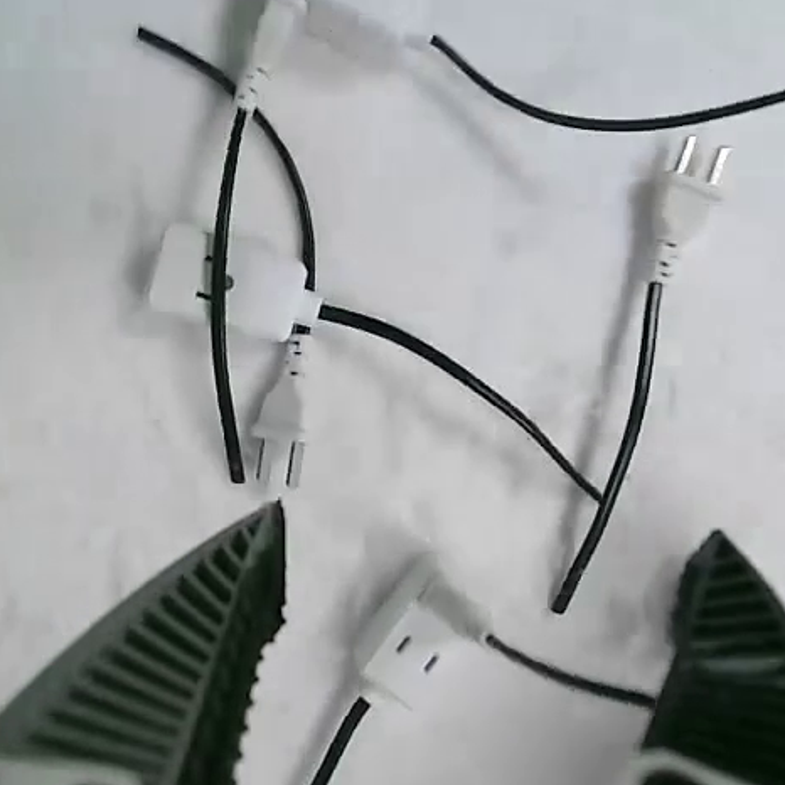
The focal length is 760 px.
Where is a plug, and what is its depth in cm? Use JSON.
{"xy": [689, 194], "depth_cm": 25.5}
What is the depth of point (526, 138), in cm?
25.0
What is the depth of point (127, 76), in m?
0.245
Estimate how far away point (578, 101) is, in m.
0.248
